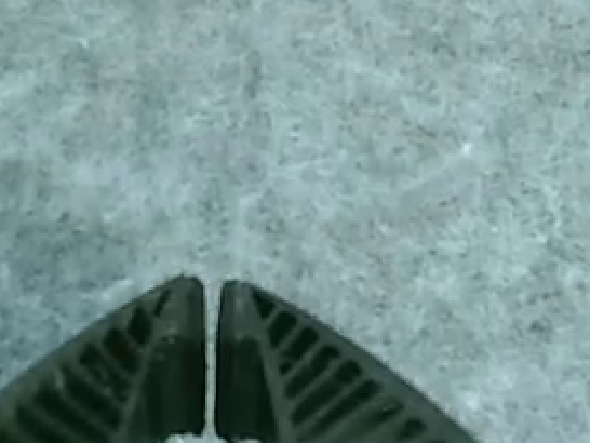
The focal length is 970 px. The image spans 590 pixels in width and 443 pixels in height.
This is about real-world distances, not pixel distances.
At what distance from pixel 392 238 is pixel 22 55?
78 millimetres

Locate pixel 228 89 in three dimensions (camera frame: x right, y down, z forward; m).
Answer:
(-0.013, -0.025, 0.187)

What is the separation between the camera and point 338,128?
189 millimetres

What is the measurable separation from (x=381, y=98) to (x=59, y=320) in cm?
7.5

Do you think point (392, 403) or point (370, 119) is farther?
point (370, 119)

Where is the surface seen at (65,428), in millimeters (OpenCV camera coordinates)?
(-23, 21, 102)

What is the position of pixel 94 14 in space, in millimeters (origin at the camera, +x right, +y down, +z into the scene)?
(-39, -40, 186)

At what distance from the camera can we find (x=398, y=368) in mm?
178

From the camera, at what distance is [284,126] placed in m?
0.187

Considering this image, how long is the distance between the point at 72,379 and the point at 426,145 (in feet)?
0.334

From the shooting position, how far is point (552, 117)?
19.9 cm

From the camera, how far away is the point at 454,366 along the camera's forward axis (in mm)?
180

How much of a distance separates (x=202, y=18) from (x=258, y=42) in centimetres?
1.2

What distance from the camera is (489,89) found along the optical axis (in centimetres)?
19.8

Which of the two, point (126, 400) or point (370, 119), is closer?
point (126, 400)

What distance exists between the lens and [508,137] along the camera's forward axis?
0.196 meters

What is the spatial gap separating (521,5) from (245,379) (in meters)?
0.121

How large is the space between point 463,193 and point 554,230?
1.9cm

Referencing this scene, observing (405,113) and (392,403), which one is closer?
(392,403)

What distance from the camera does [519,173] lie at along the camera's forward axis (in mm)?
194

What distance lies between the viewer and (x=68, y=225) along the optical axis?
0.174 m
